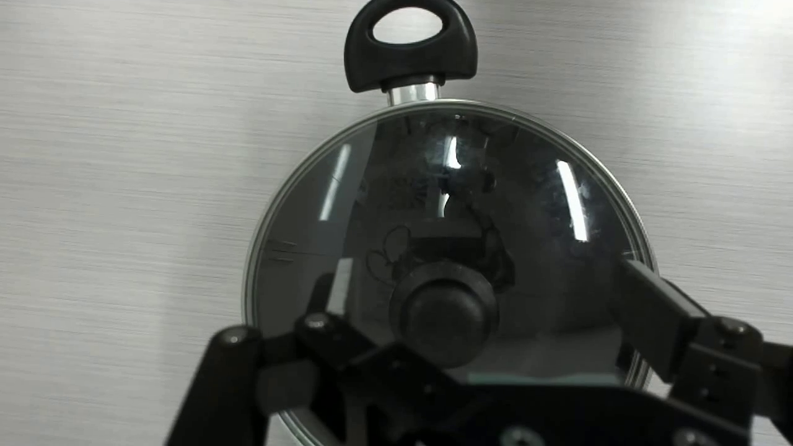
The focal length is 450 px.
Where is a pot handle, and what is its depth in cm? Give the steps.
Position in the image: (384, 65)
Endpoints: (344, 46), (476, 43)
Span in pixels = √((476 − 344)² + (46 − 43)²) = 132 px
True span ≈ 8.0 cm
Distance = focal length × true span ÷ span in pixels = 450 × 8.0 ÷ 132 = 27.3 cm
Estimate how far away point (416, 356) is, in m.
0.096
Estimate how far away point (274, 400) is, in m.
0.112
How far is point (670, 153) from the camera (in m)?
0.376
